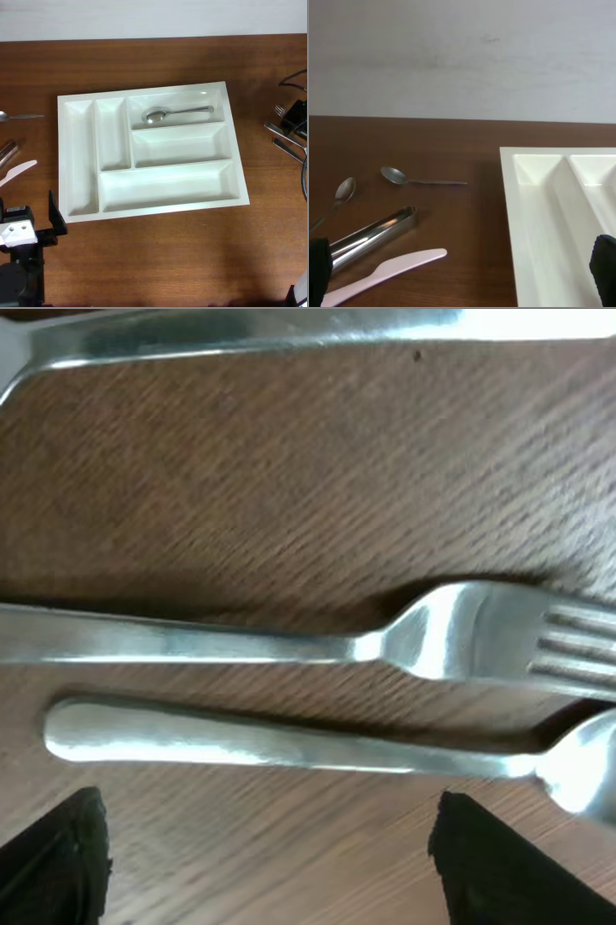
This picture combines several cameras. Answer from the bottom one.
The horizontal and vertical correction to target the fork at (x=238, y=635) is 0.7 cm left and 1.4 cm up.
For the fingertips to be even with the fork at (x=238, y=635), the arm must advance 4.2 cm.
